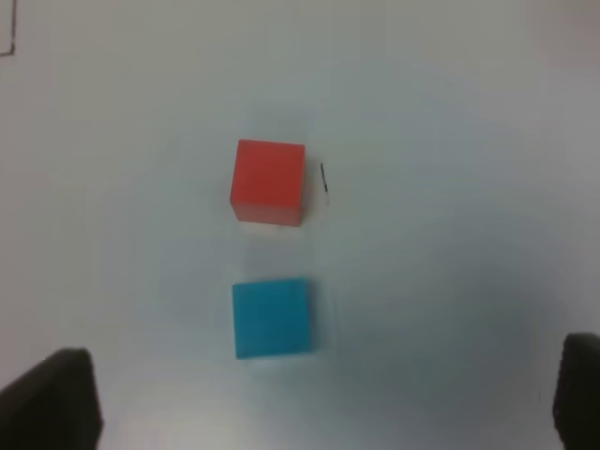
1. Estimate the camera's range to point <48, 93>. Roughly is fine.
Point <48, 93> sits about 0.40 meters away.
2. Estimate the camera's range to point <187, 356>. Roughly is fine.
Point <187, 356> sits about 0.34 meters away.
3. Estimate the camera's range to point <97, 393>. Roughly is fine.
Point <97, 393> sits about 0.34 meters away.
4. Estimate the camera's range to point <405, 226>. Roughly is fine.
Point <405, 226> sits about 0.37 meters away.
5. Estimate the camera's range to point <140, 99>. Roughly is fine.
Point <140, 99> sits about 0.40 meters away.
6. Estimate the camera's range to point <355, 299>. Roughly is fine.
Point <355, 299> sits about 0.35 meters away.
